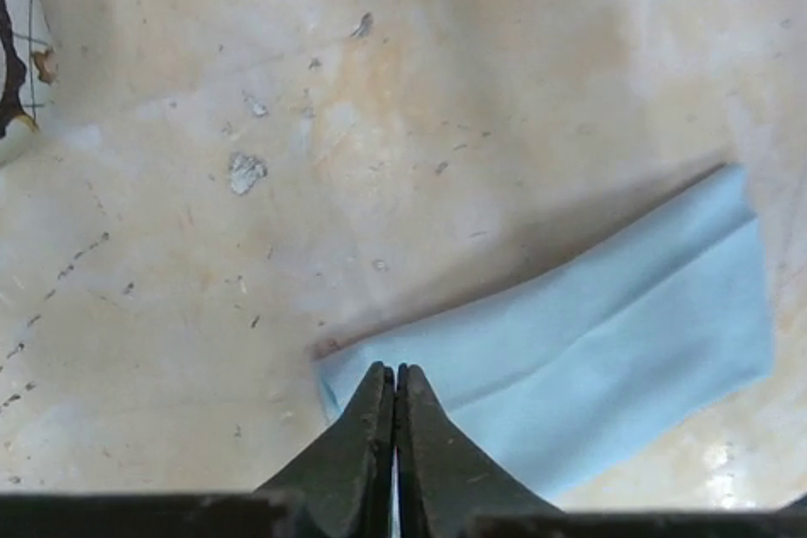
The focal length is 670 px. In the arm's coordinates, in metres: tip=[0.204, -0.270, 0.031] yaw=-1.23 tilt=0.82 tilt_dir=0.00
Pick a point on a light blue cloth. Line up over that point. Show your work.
Light blue cloth: at (567, 368)
Spot straight below the gripper: (375, 366)
Error right in the picture: about 0.057 m
Error up in the picture: about -0.005 m
Picture right, in the arm's axes = (cos(yaw), sin(yaw)) = (cos(-1.23), sin(-1.23)) = (0.334, -0.942)
Picture up, in the arm's axes = (-sin(yaw), cos(yaw)) = (0.942, 0.334)
Move = error right * picture right + error up * picture up = 0.057 * (0.334, -0.942) + (-0.005) * (0.942, 0.334) = (0.014, -0.055) m
Target = tip + move = (0.204, -0.270) + (0.014, -0.055) = (0.218, -0.325) m
Length of the move = sqrt(0.014^2 + (-0.055)^2) = 0.057 m
Lined up before the move (within 0.02 m)? 0.057 >= 0.02, so no
